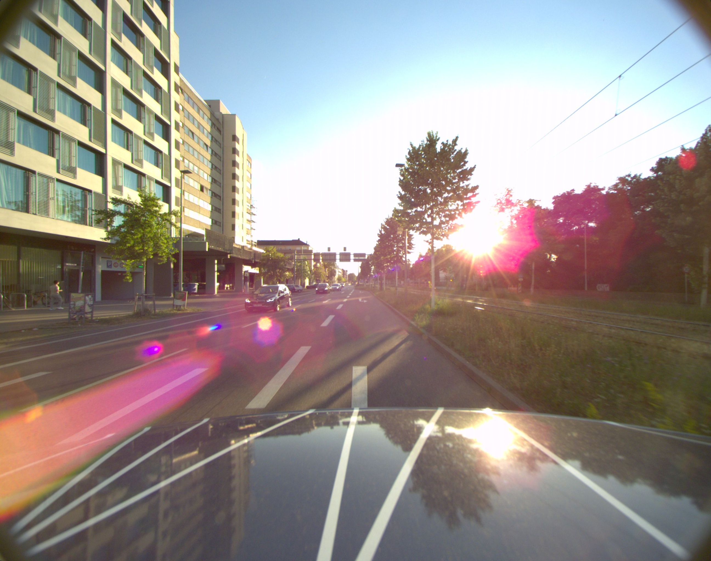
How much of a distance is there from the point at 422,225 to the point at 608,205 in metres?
26.6

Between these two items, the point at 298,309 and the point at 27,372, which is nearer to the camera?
the point at 27,372

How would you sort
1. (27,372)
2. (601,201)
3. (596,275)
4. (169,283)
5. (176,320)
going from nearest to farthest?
1. (27,372)
2. (176,320)
3. (169,283)
4. (596,275)
5. (601,201)

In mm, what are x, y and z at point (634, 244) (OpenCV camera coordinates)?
(25569, -3549, 23022)

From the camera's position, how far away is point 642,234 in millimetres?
19920

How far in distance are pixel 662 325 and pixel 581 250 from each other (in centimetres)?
2787

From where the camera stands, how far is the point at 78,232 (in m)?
15.4

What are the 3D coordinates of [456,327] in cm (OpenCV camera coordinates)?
(292, 130, 733)

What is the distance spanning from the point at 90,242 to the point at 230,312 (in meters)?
10.6

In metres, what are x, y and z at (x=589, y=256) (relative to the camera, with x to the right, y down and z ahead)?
(27.01, -3.11, 28.96)

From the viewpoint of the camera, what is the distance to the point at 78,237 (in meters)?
15.4

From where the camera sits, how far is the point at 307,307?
57.4 ft

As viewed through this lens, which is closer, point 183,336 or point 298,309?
point 183,336

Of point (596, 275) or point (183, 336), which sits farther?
point (596, 275)

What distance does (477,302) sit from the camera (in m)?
17.1

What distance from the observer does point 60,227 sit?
14.5 meters

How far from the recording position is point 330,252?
47282 millimetres

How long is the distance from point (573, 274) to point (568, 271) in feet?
1.99

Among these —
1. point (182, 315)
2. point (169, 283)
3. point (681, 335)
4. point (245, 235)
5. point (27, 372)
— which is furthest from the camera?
point (245, 235)

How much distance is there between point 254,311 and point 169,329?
431 centimetres

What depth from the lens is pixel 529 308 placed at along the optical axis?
13.6 metres

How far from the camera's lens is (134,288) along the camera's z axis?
23.1 m

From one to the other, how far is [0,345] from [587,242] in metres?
43.3
